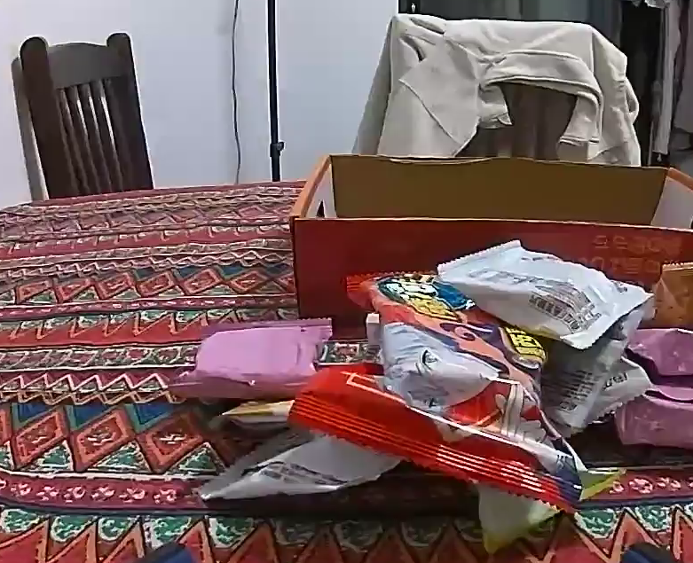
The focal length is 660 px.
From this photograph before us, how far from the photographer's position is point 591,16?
1.968m

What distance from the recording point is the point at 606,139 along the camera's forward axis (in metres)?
1.271

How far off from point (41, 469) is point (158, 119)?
4.165 ft

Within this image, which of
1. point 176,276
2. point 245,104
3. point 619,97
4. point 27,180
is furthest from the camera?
point 245,104

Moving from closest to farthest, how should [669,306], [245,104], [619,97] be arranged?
[669,306] → [619,97] → [245,104]

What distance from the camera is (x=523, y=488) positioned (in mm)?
203

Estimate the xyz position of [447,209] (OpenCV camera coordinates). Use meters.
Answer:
(0.091, -0.067, 0.602)

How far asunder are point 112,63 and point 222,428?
105.7 centimetres

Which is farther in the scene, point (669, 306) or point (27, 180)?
point (27, 180)

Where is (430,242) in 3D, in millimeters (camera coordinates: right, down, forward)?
(48, -23, 383)

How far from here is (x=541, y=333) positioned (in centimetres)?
26.5

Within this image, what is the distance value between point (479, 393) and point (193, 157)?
153.7 centimetres

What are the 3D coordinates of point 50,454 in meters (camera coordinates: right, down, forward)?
(-0.144, 0.078, 0.289)

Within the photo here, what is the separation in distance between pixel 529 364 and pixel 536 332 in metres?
0.034

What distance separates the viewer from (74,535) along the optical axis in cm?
23.7

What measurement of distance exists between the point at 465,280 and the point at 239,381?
113 millimetres

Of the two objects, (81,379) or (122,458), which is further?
(81,379)

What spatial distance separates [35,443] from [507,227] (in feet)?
0.923

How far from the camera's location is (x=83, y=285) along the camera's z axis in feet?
1.629

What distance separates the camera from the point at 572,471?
0.679 ft

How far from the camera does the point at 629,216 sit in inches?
23.26

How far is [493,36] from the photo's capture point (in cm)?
125.4

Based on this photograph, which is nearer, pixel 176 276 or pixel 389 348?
pixel 389 348
